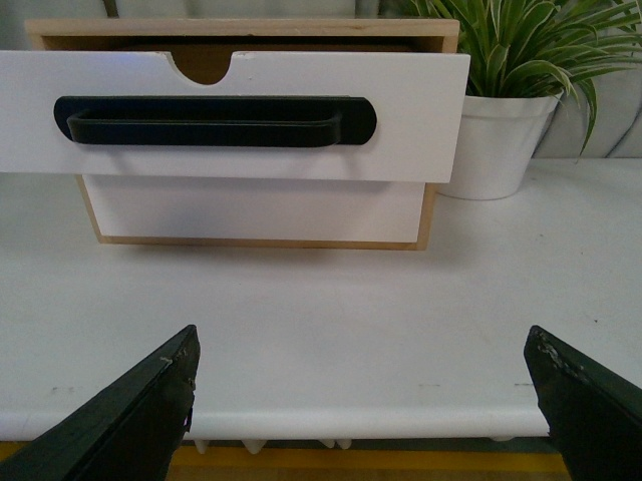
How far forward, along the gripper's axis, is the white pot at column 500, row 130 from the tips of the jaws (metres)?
Around 0.391 m.
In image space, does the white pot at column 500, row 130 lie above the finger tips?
Yes.
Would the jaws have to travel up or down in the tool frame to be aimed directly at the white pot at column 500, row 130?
Down.
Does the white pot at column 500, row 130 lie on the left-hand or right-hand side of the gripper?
Right.
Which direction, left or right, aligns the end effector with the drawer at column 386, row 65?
Right.
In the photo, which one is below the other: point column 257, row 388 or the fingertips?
Point column 257, row 388.
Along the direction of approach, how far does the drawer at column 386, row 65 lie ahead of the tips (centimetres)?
Around 18.0 cm.
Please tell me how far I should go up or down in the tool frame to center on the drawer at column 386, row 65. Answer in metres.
0.044 m up.
